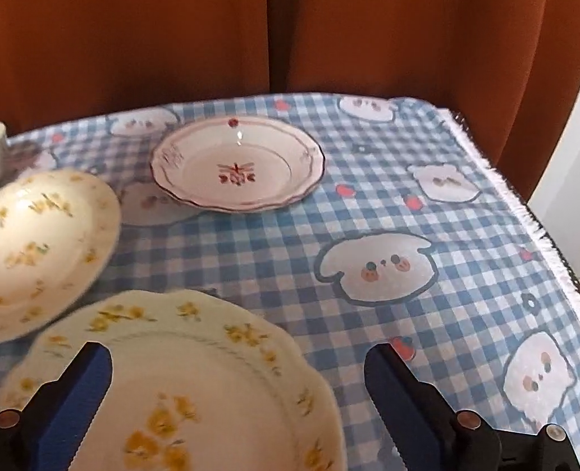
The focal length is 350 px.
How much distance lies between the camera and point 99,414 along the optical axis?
17.6 cm

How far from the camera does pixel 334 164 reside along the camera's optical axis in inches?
15.99

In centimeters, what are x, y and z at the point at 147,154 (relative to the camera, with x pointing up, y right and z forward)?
(10.2, -17.2, 39.2)

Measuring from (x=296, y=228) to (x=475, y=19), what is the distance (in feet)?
1.546

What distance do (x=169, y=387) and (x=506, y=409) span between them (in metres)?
0.261

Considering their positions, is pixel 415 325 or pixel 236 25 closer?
pixel 415 325

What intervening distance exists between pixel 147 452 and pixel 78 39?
0.486m

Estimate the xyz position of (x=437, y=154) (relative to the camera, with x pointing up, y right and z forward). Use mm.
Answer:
(118, 216, 461)

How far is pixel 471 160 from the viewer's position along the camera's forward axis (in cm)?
46.0

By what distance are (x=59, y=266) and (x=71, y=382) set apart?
0.745 feet

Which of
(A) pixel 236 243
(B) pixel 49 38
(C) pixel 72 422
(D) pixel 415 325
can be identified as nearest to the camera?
(C) pixel 72 422

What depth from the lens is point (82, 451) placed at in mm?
158

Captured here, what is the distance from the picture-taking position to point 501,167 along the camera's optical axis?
528 mm

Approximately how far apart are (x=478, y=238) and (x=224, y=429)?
0.318m

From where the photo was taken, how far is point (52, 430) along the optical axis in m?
0.057

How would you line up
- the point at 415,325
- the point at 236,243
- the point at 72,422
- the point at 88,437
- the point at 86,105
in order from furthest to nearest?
the point at 86,105 > the point at 236,243 > the point at 415,325 > the point at 88,437 > the point at 72,422

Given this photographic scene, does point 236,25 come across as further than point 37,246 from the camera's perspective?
Yes

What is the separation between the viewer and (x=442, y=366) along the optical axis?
9.42 inches

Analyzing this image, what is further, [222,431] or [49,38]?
[49,38]

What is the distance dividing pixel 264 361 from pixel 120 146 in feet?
1.133

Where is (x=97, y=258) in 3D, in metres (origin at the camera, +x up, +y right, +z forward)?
(-0.017, -0.145, 0.233)

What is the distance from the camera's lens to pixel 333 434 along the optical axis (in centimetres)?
16.7

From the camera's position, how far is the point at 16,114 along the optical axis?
39.4 cm
